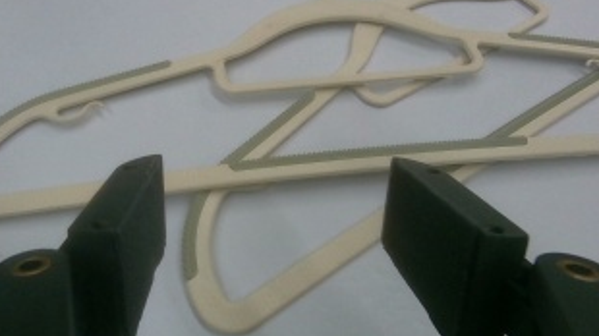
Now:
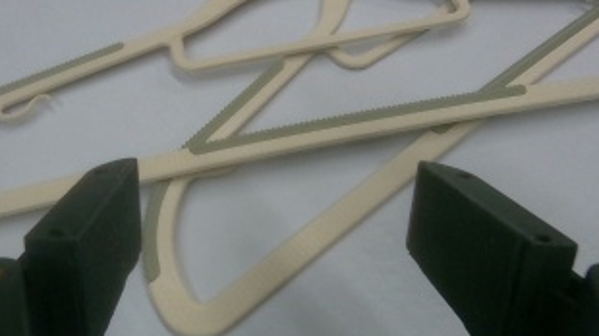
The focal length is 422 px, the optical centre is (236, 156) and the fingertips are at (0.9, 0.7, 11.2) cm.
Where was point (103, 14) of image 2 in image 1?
[153, 32]
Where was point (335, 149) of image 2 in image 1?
[355, 178]
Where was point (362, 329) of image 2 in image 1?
out of view
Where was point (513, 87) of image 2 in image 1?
[515, 138]
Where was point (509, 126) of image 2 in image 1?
[511, 172]
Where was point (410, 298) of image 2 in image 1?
[414, 315]
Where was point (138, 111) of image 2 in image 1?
[181, 125]
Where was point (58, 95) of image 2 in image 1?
[109, 103]
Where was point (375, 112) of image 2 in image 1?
[393, 148]
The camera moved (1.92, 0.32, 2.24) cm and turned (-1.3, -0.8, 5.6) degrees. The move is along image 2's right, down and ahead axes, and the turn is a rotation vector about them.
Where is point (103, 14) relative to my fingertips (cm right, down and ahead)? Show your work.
Match in image 1: (153, 32)
Lens distortion: small
With the camera's turn undone = (153, 32) rotated by (1.3, 0.8, -5.6) degrees = (146, 30)
Disparity in x = 146 - 103 = 43 px
Pixels from centre = 146 - 236 = -90 px
Depth = (focal length * move right - pixels from centre * move ahead) / disparity = (422 * 1.92 - (-90) * 2.24) / 43 = (810.24 - (-201.6)) / 43 = 1011.84 / 43 = 23.5 cm
Right of the camera = (x - centre x) * depth / focal length = (103 - 236) * 23.5 / 422 = -7.4 cm
Down from the camera = (y - centre y) * depth / focal length = (14 - 156) * 23.5 / 422 = -7.9 cm
From the fingertips = (right, down, depth) - fingertips = (-7.4, -7.9, 23.5) - (0.9, 0.7, 11.2) = (-8.3, -8.6, 12.3) cm
Between the fingers? no
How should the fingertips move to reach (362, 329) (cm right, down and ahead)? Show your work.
Match in image 1: out of view, so can't triangulate
Estimated depth ~ 14.8 cm
Right of the camera = (x - centre x) * depth / focal length = (362 - 236) * 14.8 / 422 = 4.4 cm
Down from the camera = (y - centre y) * depth / focal length = (329 - 156) * 14.8 / 422 = 6.1 cm
From the fingertips = (right, down, depth) - fingertips = (4.4, 6.1, 14.8) - (0.9, 0.7, 11.2) = (3.5, 5.4, 3.6) cm
Between the fingers? no
